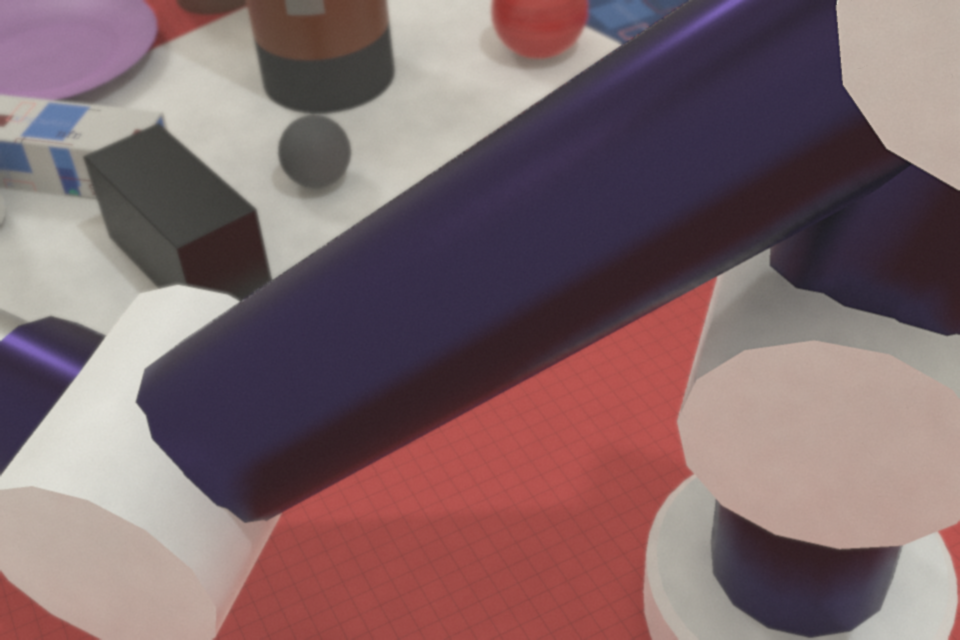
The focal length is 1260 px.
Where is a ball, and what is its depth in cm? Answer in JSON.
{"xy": [314, 151], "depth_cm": 71.9}
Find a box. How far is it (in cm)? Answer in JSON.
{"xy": [177, 215], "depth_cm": 64.3}
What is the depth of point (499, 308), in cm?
35.9
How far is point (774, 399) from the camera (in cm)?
37.6
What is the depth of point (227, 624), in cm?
53.5
